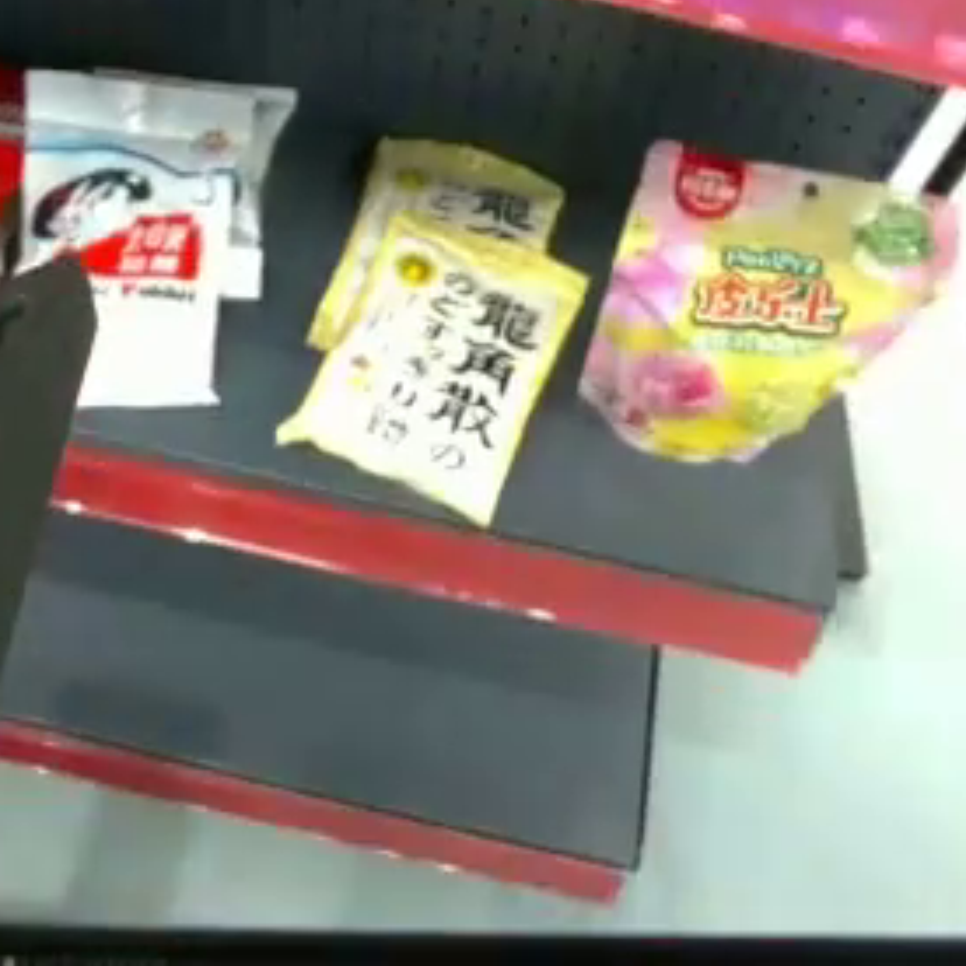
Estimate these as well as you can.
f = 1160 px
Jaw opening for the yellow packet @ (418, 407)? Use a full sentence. From the image, the width of the yellow packet @ (418, 407) is estimated at 120 millimetres.
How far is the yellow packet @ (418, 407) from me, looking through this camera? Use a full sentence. The yellow packet @ (418, 407) sits 661 millimetres from the camera.
